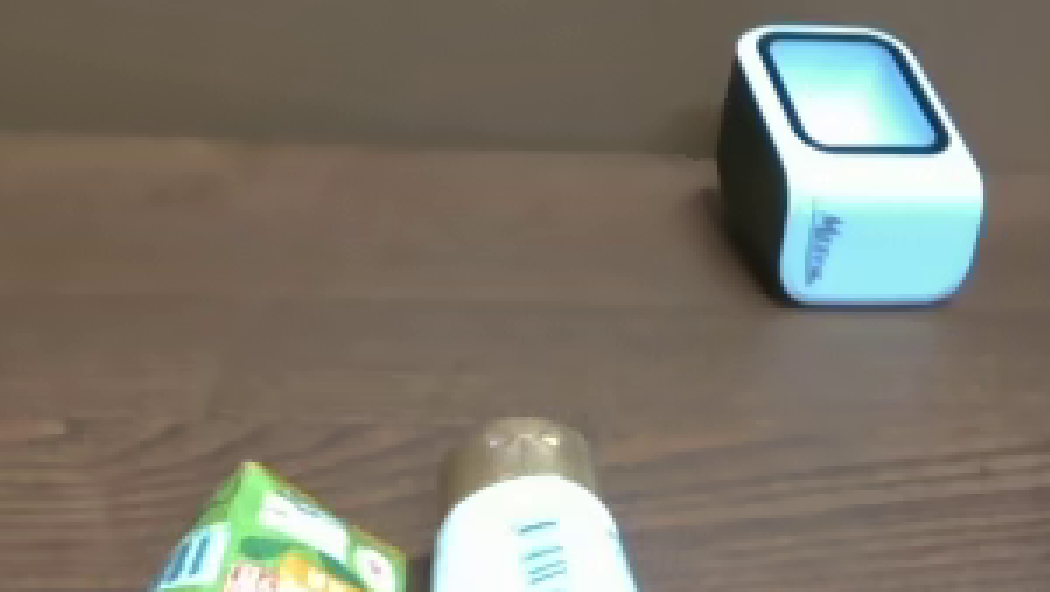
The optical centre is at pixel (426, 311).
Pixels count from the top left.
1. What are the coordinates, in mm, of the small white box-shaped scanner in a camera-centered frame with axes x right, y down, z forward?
(178, -63, 479)
